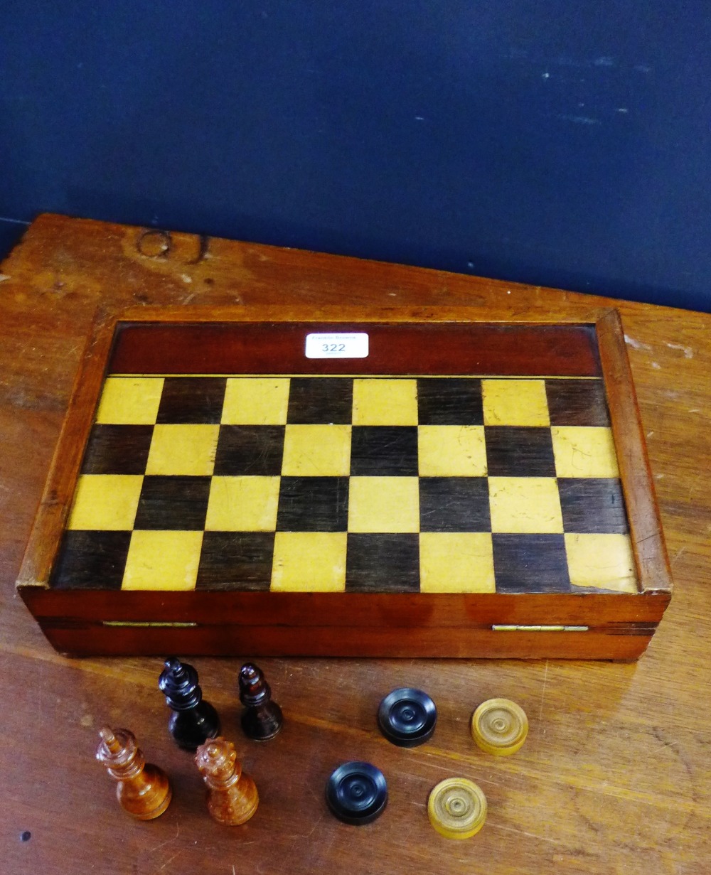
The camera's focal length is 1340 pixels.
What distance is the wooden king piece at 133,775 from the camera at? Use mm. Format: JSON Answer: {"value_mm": 688}
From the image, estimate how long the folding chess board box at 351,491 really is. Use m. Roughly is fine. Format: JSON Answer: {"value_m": 0.35}
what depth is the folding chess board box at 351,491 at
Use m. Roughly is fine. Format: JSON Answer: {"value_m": 0.78}
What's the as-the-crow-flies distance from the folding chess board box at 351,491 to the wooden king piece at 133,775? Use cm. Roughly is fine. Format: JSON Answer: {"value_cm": 20}
